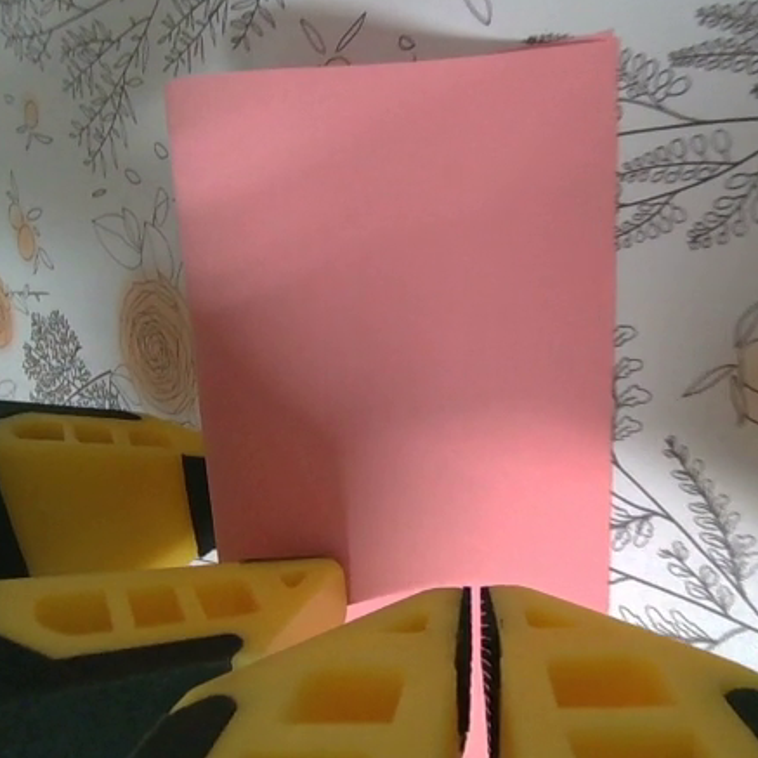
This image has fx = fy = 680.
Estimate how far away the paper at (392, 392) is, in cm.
13.0
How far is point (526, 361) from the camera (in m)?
0.120
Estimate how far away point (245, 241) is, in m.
0.124
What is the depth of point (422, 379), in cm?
12.7
